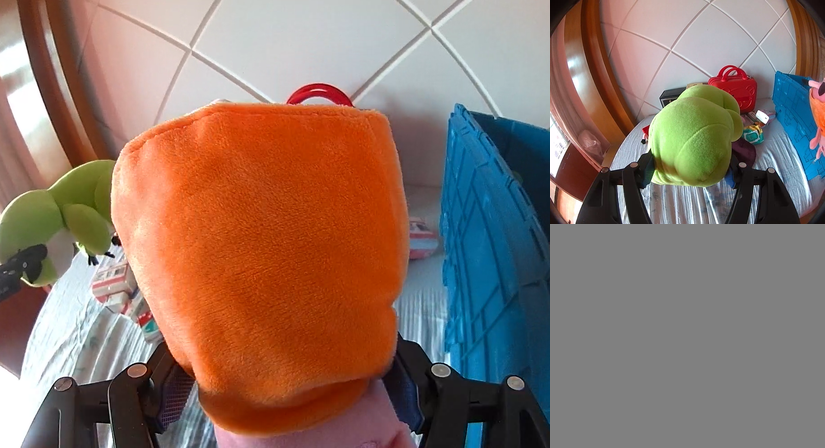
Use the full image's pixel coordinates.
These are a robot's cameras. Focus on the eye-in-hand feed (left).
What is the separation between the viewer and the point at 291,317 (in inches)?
2.67

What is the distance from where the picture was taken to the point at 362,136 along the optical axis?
0.237 feet

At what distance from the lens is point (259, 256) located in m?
0.069

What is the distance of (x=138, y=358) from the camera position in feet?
1.396

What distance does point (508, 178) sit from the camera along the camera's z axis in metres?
0.181

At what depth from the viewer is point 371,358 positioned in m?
0.073

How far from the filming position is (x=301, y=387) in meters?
0.066

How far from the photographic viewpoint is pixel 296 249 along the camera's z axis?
0.069m

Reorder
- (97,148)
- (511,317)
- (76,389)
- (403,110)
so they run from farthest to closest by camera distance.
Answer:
(97,148) > (403,110) > (511,317) > (76,389)

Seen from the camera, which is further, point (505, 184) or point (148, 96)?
point (148, 96)

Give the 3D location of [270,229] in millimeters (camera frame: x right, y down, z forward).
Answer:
(-1, 1, 69)

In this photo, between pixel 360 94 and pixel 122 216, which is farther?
pixel 360 94

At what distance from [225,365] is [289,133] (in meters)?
0.066

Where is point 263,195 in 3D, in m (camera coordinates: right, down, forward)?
(-0.003, -0.007, 0.069)

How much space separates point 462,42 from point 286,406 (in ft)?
2.304

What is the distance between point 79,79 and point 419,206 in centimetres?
110.4

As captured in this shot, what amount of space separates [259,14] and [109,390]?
2.240ft
